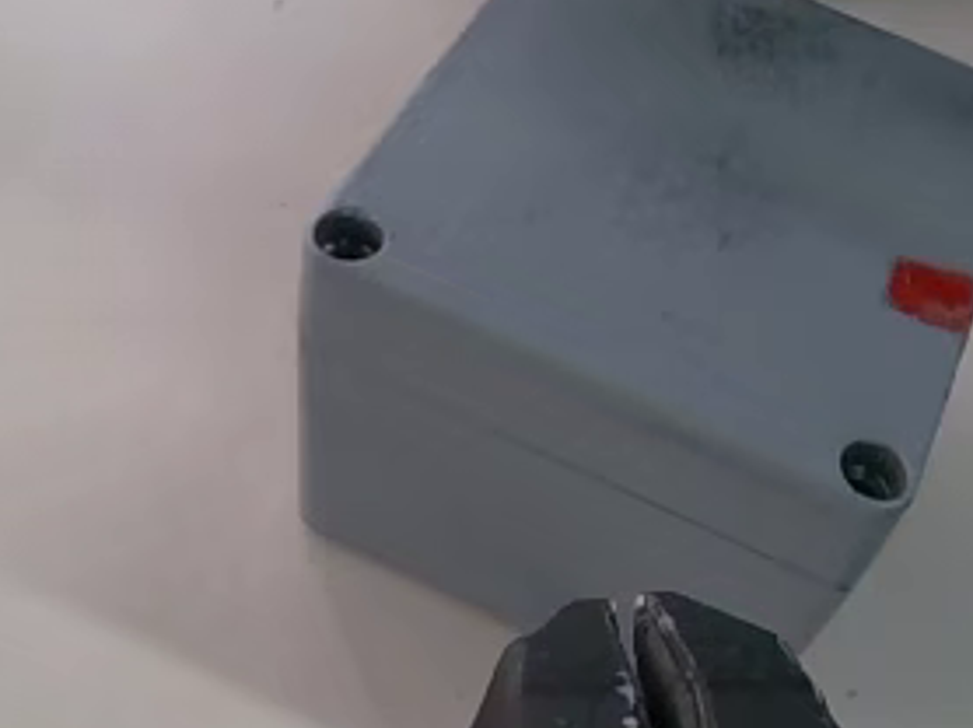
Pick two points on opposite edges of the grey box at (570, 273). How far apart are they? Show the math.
True size ~ 6.5 cm
Opposite edges: (349, 184), (936, 421)
Size in the image = sqrt((936 - 349)**2 + (421 - 184)**2) = 633 px
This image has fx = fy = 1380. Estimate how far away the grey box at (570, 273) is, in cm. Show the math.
Depth = focal length * true size / size in the image = 1380 * 6.5 / 633 = 14.2 cm
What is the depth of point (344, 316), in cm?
14.1
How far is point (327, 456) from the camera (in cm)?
16.2
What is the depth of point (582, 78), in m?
0.157
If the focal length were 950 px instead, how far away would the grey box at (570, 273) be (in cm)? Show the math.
Depth = focal length * true size / size in the image = 950 * 6.5 / 633 = 9.8 cm
